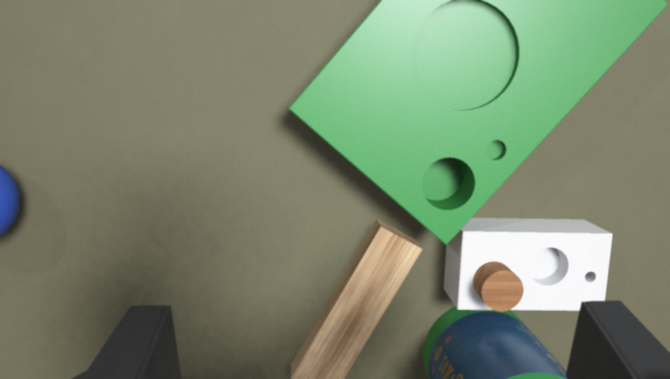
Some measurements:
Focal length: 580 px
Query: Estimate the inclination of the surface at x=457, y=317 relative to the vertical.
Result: 1 deg
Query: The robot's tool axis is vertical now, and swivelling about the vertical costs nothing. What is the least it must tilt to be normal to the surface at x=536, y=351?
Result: 90 deg
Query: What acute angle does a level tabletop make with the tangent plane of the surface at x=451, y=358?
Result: 90 deg
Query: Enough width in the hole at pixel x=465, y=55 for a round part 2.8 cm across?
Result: yes
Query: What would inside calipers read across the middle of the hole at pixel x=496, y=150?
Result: 0.9 cm
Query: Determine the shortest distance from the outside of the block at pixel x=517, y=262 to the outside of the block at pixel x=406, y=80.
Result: 0.4 cm
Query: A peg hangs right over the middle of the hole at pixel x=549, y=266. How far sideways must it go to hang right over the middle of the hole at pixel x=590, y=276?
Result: 2.1 cm
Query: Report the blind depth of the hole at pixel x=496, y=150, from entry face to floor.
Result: 0.5 cm
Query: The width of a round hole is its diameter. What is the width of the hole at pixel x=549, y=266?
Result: 1.9 cm
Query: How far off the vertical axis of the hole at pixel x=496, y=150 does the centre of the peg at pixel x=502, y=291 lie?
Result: 6.3 cm
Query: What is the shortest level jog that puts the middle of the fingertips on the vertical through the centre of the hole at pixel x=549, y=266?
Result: 10.4 cm
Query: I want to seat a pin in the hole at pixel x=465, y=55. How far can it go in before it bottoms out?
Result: 0.5 cm
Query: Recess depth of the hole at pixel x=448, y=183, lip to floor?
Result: 2.2 cm
